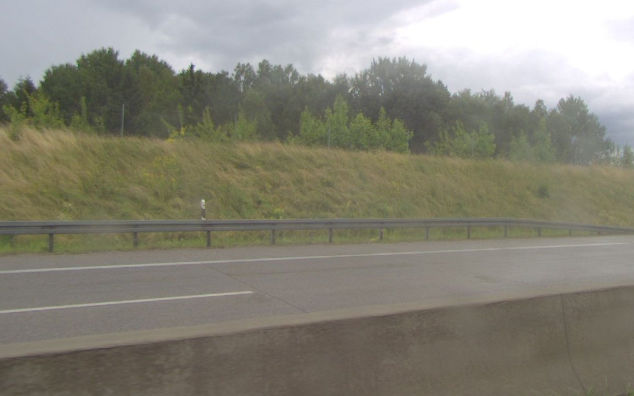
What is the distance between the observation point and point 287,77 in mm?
76224

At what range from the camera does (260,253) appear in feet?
43.6

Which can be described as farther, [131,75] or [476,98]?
[476,98]

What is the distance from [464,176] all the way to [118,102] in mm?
46670

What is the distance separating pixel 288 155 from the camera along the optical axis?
2519 centimetres

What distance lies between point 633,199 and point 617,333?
33941 millimetres

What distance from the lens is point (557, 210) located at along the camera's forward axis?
94.5 ft

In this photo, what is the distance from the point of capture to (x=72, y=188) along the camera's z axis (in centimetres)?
1867

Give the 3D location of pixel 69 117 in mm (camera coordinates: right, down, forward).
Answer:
(-10954, -3445, 24331)

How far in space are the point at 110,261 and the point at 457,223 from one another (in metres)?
16.8

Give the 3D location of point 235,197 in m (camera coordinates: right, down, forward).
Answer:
(-3.12, -0.03, 20.93)

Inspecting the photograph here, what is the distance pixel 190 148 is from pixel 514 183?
17903 millimetres

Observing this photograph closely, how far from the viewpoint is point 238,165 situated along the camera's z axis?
23.1 metres

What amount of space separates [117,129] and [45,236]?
7.27 metres

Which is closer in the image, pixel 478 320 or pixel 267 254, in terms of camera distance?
pixel 478 320

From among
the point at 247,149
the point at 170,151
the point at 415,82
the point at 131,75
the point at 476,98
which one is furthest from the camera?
the point at 476,98

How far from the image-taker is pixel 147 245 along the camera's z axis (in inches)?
566

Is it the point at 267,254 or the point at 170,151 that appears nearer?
the point at 267,254

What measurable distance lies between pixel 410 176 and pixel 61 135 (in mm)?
15651

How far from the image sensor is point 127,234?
57.7 feet

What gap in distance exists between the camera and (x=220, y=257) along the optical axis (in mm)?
12321

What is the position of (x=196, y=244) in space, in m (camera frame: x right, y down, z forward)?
(-3.26, 1.21, 14.81)

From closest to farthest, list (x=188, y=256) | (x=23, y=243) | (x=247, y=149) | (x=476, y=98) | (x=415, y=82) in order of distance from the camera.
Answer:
(x=188, y=256), (x=23, y=243), (x=247, y=149), (x=415, y=82), (x=476, y=98)
